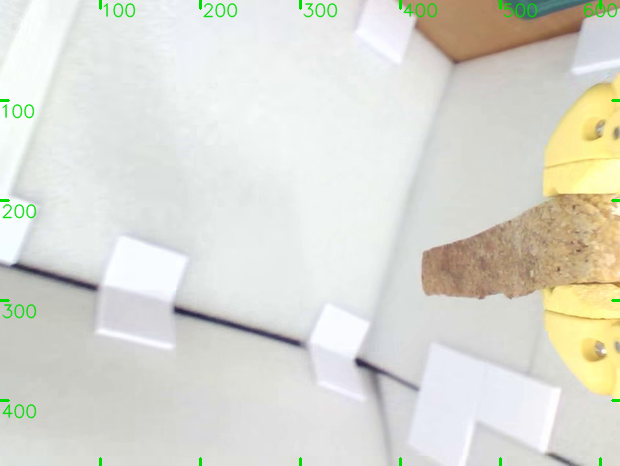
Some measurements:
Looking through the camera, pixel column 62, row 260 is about 16.8 inches away.
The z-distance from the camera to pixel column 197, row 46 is 19.6 inches.
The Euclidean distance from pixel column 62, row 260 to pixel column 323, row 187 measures 12.2 inches.
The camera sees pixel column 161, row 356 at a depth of 16.2 inches.
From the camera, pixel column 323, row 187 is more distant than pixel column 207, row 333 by 5.9 inches.
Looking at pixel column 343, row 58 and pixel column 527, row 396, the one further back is pixel column 343, row 58.
